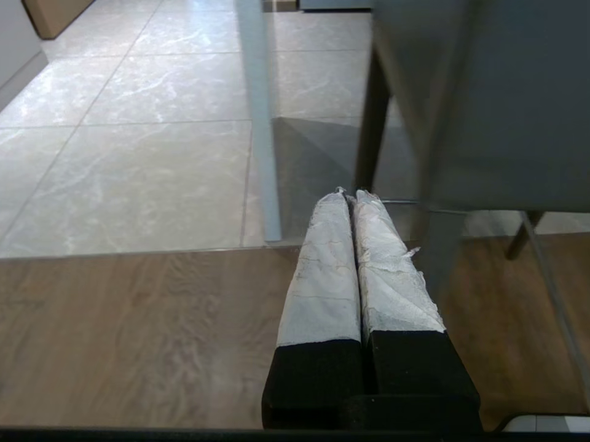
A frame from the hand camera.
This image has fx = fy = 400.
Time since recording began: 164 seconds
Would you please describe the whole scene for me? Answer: The camera looks past a gripper with black bases and white-wrapped fingers towards an indoor floor. The floor is brown and wood-like nearby, with pale tiles further away. A large grey piece of furniture with dark legs stands on the right, and a slim pale upright post or leg is near the middle.
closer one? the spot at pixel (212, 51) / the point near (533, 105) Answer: The point near (533, 105)
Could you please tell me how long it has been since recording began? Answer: It has been 164 seconds since recording began.
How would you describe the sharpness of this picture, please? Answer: Somewhat soft and blurry
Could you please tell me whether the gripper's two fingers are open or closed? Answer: Closed, or nearly so
